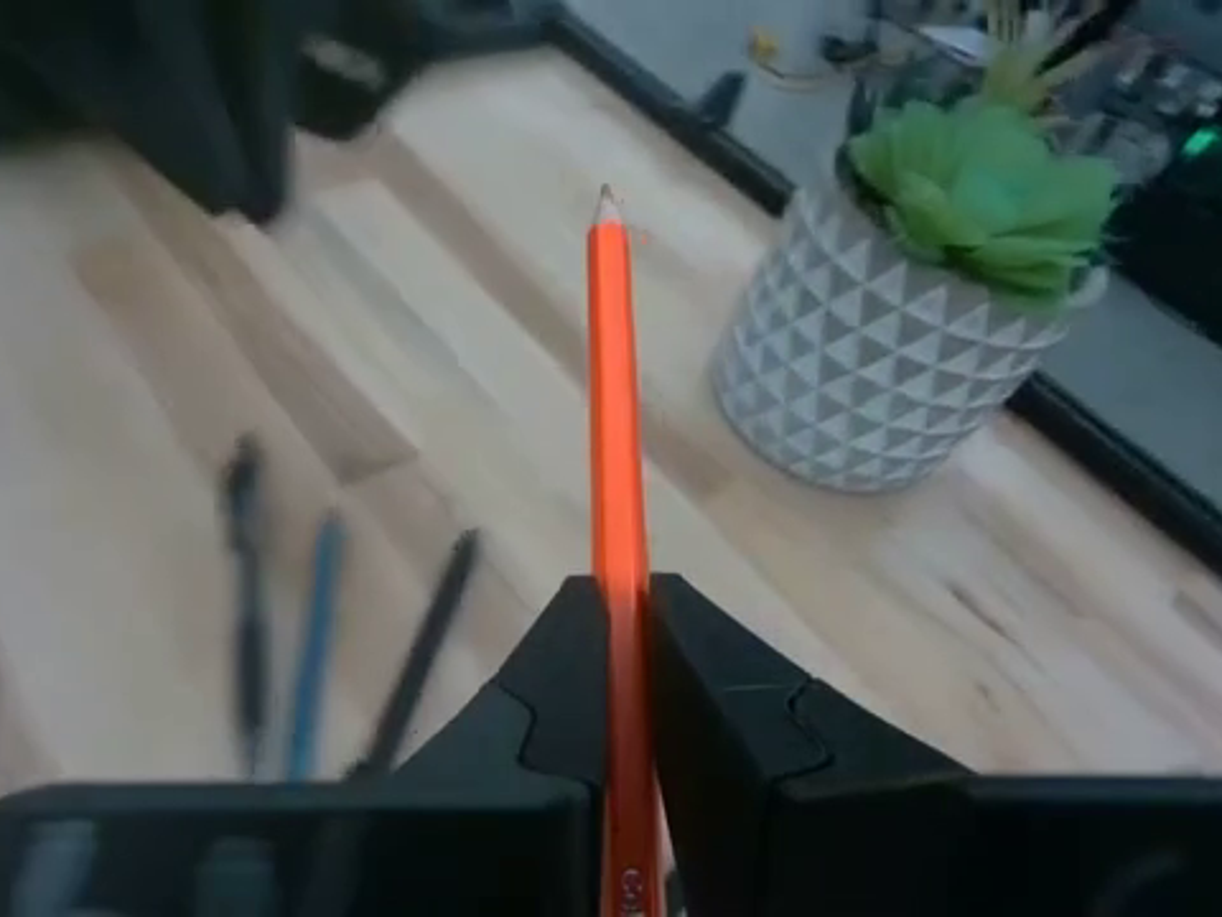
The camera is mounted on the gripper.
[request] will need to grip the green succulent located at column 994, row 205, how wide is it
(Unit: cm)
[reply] 10.0 cm.
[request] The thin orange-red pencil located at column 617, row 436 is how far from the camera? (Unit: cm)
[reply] 12.2 cm.
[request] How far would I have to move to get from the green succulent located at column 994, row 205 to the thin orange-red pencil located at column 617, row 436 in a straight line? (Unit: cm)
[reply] 26.1 cm.
